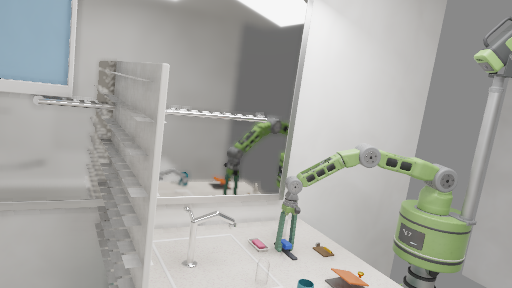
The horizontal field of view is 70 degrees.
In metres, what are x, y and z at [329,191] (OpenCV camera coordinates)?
(0.478, 0.309, 2.375)

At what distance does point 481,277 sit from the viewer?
3.60 m

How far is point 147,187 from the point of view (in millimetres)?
987

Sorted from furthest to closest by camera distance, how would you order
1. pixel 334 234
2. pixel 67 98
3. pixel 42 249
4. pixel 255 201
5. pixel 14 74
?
pixel 334 234, pixel 255 201, pixel 42 249, pixel 67 98, pixel 14 74

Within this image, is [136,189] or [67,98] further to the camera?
[67,98]

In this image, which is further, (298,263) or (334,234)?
(334,234)

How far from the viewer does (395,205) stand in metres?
2.71

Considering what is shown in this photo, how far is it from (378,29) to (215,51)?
1.12m

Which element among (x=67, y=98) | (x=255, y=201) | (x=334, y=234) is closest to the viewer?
(x=67, y=98)

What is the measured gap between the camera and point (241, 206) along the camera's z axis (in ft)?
6.83

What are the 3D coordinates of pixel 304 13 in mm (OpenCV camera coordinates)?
(264, -709, 1986)

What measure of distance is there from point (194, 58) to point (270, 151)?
0.67m

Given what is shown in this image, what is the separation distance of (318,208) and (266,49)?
3.516 feet

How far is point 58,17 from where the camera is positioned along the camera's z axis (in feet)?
4.78

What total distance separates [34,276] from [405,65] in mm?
2442

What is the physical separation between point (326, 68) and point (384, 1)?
589mm

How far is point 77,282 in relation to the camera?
1735mm

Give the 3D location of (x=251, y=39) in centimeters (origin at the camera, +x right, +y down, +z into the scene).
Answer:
(-2.3, -53.5, 187.1)

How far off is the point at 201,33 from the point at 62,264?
125.6 cm

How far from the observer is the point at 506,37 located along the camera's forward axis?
5.294ft

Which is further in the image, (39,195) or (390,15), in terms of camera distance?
(390,15)

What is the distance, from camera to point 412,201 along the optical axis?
79.24 inches

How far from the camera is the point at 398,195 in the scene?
2.71m
